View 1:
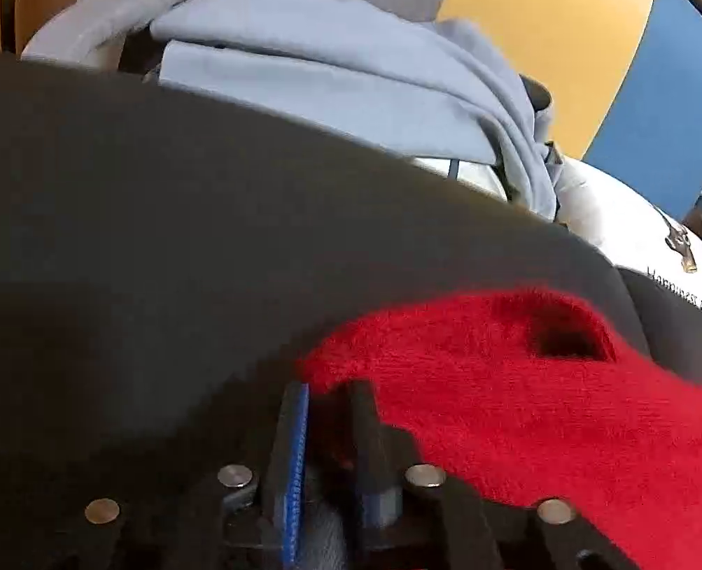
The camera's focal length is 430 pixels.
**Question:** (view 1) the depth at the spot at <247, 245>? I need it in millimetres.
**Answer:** 187

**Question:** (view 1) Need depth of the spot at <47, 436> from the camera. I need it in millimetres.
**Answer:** 108

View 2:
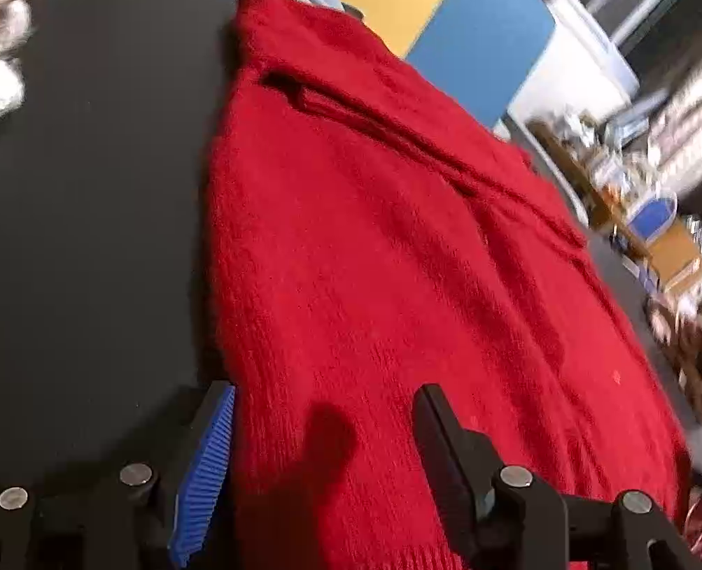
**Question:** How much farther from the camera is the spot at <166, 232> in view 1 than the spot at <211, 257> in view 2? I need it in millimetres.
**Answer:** 26

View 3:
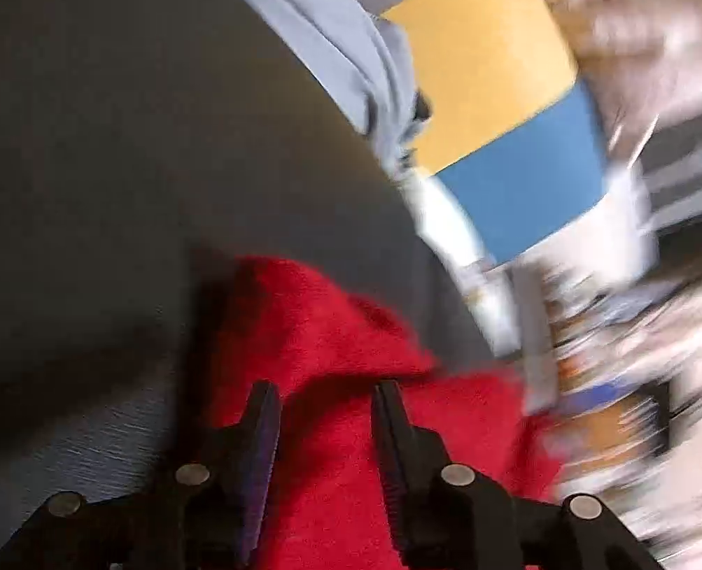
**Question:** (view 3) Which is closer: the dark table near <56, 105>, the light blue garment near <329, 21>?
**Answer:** dark table

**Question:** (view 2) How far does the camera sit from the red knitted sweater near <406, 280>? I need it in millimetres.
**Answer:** 187

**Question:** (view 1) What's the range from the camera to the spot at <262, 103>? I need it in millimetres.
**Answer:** 419

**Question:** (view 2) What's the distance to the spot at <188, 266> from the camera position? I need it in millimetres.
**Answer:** 143

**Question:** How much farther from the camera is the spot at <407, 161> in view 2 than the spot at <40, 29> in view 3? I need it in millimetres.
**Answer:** 150

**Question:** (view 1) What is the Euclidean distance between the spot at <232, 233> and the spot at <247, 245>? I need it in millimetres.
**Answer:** 9

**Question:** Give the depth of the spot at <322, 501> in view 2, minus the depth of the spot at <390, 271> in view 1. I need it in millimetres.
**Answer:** -105

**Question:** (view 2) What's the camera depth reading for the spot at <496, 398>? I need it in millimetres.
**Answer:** 170

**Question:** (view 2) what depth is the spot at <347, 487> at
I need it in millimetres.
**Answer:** 109

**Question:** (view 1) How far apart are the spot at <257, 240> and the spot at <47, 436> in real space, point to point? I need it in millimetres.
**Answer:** 123

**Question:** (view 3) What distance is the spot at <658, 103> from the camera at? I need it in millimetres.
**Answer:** 818

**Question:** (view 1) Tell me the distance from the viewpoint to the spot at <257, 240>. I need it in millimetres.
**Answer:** 192

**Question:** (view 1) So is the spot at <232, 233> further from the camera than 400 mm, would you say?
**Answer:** no

